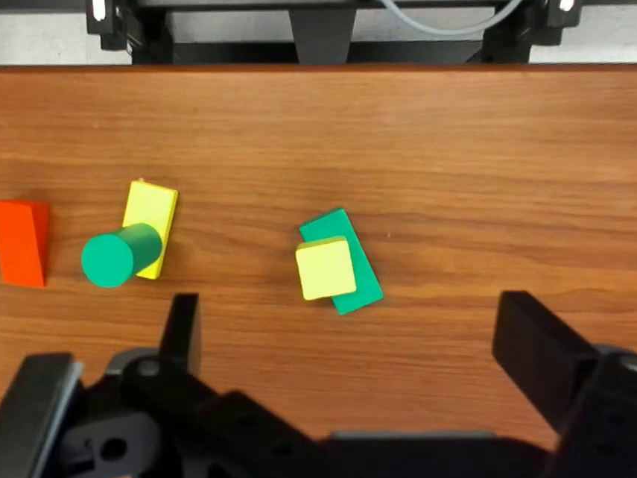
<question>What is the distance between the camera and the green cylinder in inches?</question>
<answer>11.7 inches</answer>
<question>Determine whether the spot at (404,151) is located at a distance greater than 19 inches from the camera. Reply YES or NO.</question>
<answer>NO</answer>
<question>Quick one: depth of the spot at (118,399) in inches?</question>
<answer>4.1 inches</answer>
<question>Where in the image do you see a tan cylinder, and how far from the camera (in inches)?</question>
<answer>not found</answer>
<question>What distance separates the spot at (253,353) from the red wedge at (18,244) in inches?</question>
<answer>7.0 inches</answer>
